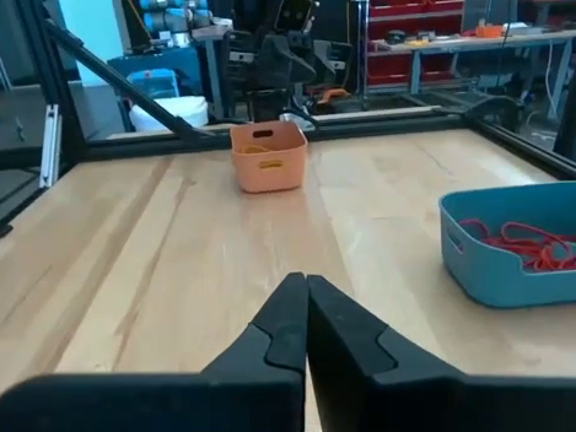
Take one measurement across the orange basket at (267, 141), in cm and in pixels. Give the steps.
Actual size ≈ 9.6 cm
Opposite edges: (232, 160), (306, 153)
Apparent size = √((306 - 232)² + (160 - 153)²) = 74 px
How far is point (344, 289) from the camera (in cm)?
34.8
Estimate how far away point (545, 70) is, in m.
3.49
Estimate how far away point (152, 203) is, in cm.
54.7
